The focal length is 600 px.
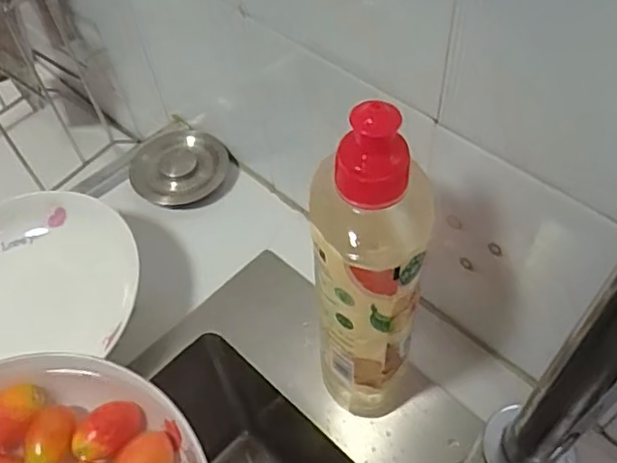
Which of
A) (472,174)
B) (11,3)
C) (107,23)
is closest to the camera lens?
(472,174)

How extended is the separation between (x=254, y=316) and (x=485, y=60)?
238 millimetres

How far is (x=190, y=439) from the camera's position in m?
0.28

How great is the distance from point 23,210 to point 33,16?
0.34m

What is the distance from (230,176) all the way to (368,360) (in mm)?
253

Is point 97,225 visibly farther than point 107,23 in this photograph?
No

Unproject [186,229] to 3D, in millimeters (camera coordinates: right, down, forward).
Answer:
(-104, -2, 511)

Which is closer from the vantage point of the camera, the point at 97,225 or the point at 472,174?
the point at 472,174

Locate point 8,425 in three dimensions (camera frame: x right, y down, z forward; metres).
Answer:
(-0.144, 0.093, 0.289)

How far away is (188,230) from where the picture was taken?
0.51 m

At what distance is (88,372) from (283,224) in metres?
0.24

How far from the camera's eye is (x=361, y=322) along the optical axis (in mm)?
289

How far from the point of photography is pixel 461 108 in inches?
12.44

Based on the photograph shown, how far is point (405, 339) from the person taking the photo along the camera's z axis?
32.3cm

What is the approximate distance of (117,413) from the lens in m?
0.29

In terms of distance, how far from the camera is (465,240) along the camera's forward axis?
0.36 m

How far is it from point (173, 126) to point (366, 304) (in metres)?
0.34

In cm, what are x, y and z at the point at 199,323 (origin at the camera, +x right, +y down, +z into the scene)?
(-8.0, 6.7, 43.6)

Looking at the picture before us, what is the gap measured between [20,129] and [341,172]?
616mm

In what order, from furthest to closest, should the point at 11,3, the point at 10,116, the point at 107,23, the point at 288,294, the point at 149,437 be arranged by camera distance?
the point at 10,116 → the point at 107,23 → the point at 11,3 → the point at 288,294 → the point at 149,437

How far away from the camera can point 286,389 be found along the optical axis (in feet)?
1.38

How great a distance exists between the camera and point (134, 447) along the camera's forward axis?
279 millimetres

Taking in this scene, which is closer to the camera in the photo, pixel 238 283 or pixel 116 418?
pixel 116 418
